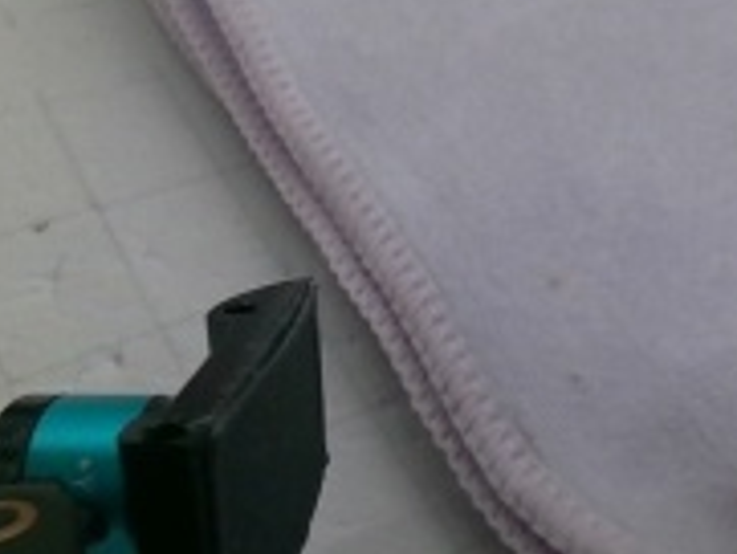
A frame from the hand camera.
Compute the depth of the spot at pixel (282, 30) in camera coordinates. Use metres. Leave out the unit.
0.140
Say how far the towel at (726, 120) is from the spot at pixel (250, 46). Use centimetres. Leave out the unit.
8.5
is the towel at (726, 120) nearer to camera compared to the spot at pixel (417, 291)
No.
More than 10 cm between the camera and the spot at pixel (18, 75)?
Yes.
